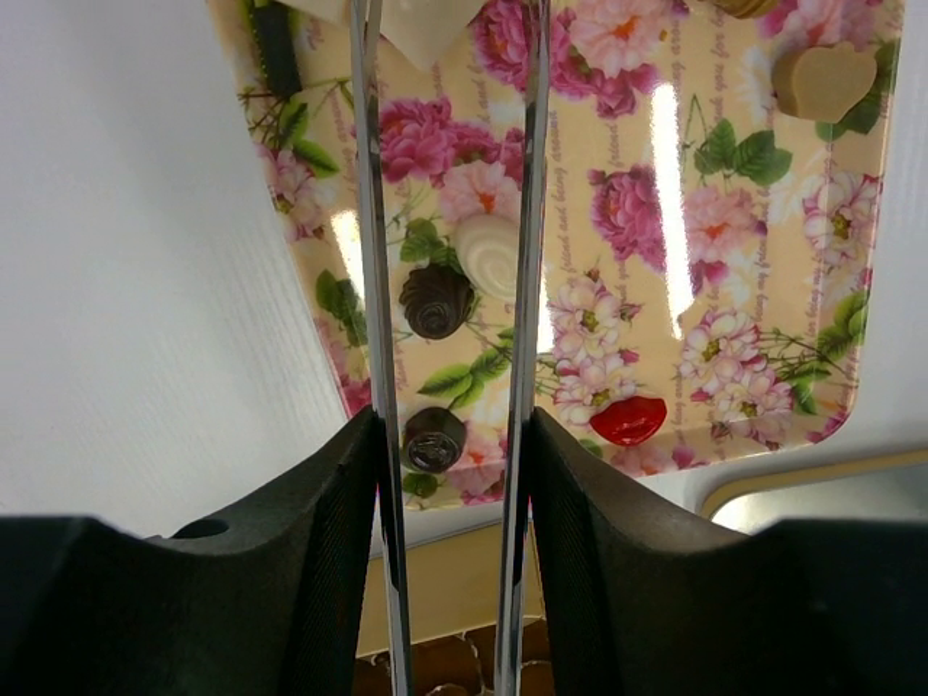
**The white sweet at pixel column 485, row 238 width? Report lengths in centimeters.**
About 2.2 cm.

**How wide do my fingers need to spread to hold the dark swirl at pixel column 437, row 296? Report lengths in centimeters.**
About 2.7 cm.

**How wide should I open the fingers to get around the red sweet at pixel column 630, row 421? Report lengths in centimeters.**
About 2.0 cm.

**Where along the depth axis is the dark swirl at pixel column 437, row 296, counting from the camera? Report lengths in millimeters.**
About 215 mm.

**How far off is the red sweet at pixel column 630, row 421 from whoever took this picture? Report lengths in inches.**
About 9.7 in.

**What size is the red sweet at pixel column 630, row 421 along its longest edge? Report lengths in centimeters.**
About 3.1 cm.

